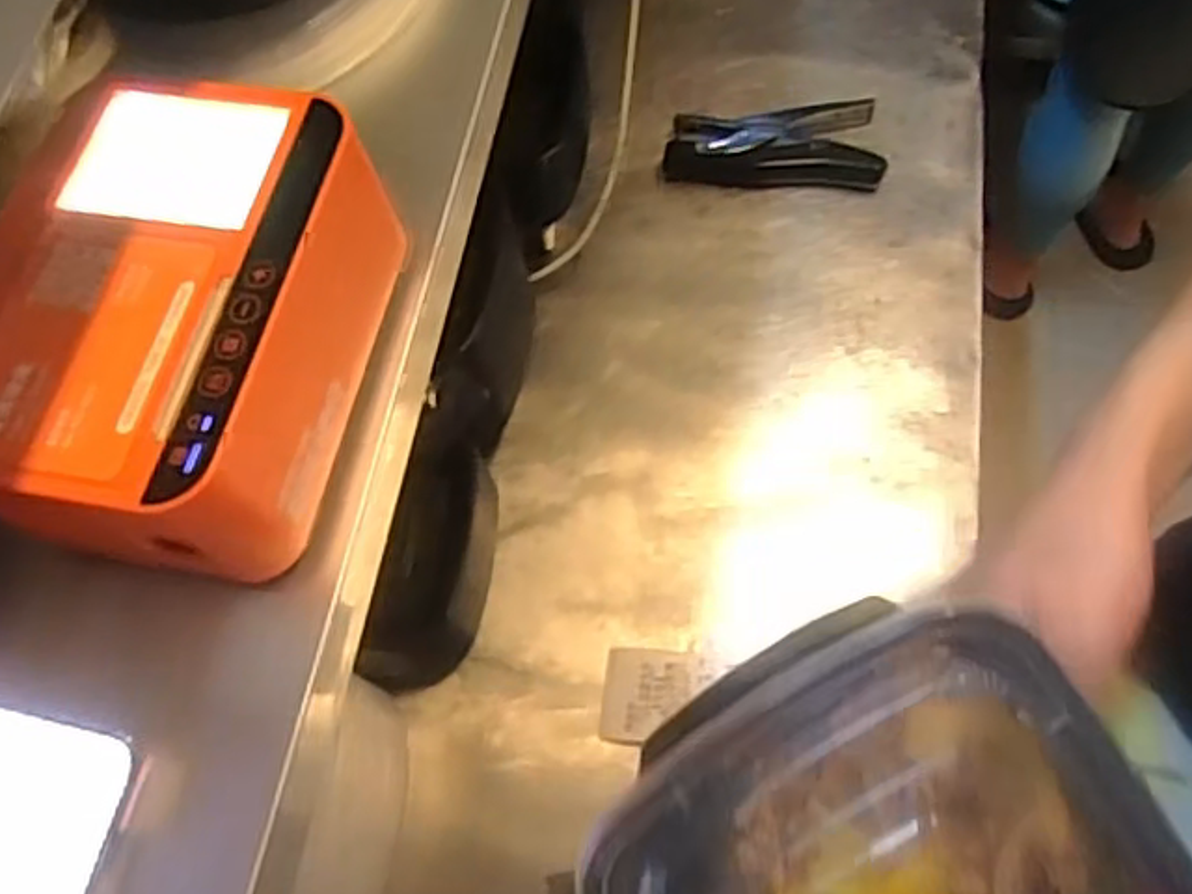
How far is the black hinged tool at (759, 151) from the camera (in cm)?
84.2
